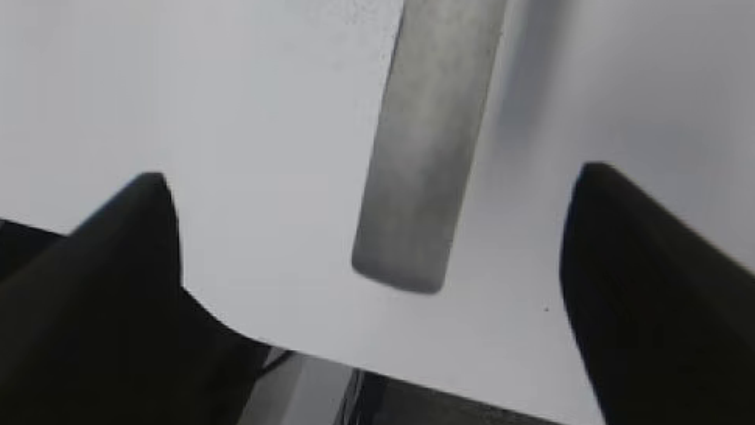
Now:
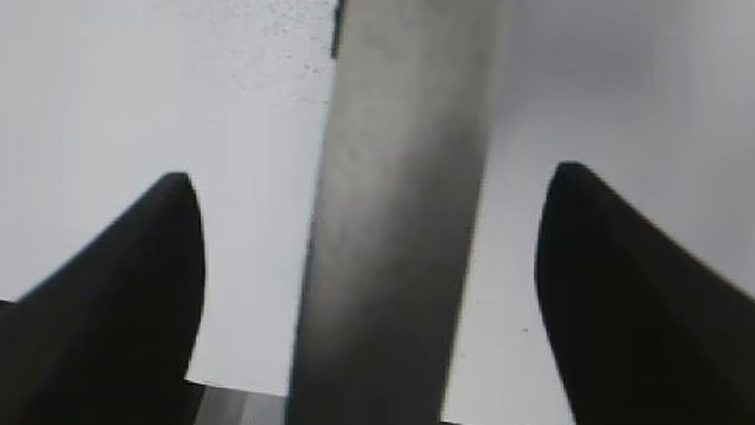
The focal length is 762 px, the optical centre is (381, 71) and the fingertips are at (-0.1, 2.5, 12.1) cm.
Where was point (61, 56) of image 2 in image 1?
[186, 31]
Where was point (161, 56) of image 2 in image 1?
[263, 36]
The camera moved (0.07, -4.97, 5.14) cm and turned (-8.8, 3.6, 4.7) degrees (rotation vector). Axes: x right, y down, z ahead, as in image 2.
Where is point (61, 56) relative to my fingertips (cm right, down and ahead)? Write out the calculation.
Match in image 1: (186, 31)
Lens distortion: small
With the camera's turn undone = (186, 31) rotated by (8.8, -3.6, -4.7) degrees = (122, -71)
Shift in y = -71 - 56 = -127 px
Pixels from centre = -71 - 71 = -142 px
Depth = (focal length * move down - pixels from centre * move ahead) / shift = (762 * (-4.97) - (-142) * 5.14) / (-127) = (-3787.14 - (-729.88)) / (-127) = -3057.26 / (-127) = 24.1 cm
Right of the camera = (x - centre x) * depth / focal length = (61 - 381) * 24.1 / 762 = -10.1 cm
Down from the camera = (y - centre y) * depth / focal length = (56 - 71) * 24.1 / 762 = -0.5 cm
From the fingertips = (right, down, depth) - fingertips = (-10.1, -0.5, 24.1) - (-0.1, 2.5, 12.1) = (-10.0, -3.0, 12.0) cm
Between the fingers? no
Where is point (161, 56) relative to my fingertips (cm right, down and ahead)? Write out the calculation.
Match in image 1: (263, 36)
Lens distortion: small
With the camera's turn undone = (263, 36) rotated by (8.8, -3.6, -4.7) degrees = (203, -72)
Shift in y = -72 - 56 = -128 px
Pixels from centre = -72 - 71 = -143 px
Depth = (focal length * move down - pixels from centre * move ahead) / shift = (762 * (-4.97) - (-143) * 5.14) / (-128) = (-3787.14 - (-735.02)) / (-128) = -3052.12 / (-128) = 23.8 cm
Right of the camera = (x - centre x) * depth / focal length = (161 - 381) * 23.8 / 762 = -6.9 cm
Down from the camera = (y - centre y) * depth / focal length = (56 - 71) * 23.8 / 762 = -0.5 cm
From the fingertips = (right, down, depth) - fingertips = (-6.9, -0.5, 23.8) - (-0.1, 2.5, 12.1) = (-6.8, -3.0, 11.7) cm
Between the fingers? no
